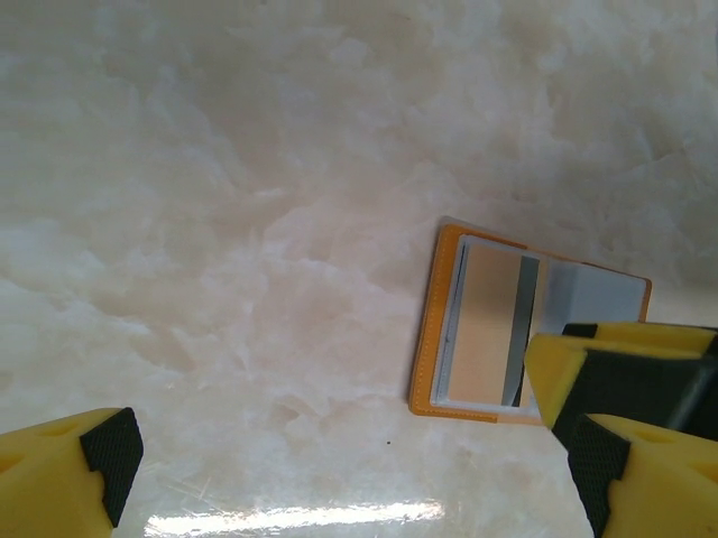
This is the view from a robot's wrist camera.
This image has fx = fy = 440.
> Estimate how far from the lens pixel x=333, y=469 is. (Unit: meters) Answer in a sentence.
From the lens, pixel x=333, y=469 is about 0.225 m away.
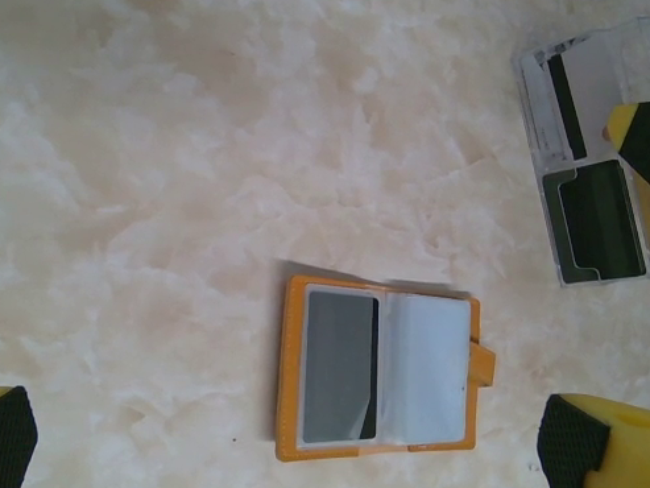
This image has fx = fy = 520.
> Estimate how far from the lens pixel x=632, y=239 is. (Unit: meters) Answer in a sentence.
From the lens, pixel x=632, y=239 is about 0.409 m away.
